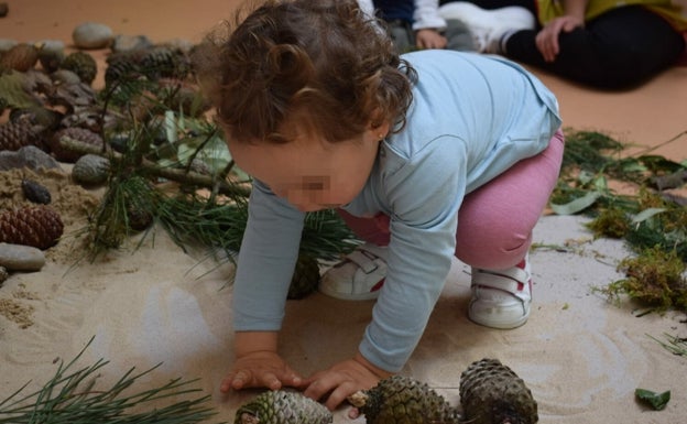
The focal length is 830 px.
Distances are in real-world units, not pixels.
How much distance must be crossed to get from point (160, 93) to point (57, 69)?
0.59 metres

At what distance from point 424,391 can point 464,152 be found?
33 cm

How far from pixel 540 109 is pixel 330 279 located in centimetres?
46

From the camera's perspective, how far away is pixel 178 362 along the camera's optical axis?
1.28 metres

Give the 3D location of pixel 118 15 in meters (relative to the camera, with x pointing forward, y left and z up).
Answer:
(3.30, 0.89, 0.78)

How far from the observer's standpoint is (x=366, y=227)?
1.46 metres

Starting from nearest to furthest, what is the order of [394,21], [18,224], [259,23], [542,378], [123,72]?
1. [259,23]
2. [542,378]
3. [18,224]
4. [123,72]
5. [394,21]

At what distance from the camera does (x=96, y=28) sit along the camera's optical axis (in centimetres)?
296

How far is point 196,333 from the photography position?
53.6 inches

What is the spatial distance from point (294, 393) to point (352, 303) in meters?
0.39

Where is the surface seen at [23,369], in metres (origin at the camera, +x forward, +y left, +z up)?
(1.24, 0.48, -0.23)

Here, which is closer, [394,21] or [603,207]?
[603,207]

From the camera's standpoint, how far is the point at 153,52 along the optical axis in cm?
256

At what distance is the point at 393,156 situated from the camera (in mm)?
1111

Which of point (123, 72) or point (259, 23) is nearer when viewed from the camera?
point (259, 23)

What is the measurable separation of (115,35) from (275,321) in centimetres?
208

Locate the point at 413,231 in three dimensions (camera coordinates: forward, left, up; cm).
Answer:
(113, -10, -3)

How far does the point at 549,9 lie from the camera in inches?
114

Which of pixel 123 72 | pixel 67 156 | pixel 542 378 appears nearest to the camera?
pixel 542 378

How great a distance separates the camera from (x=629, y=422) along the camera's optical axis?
113 cm

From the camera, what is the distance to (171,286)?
1.48 meters

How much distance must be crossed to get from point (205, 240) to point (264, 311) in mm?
396
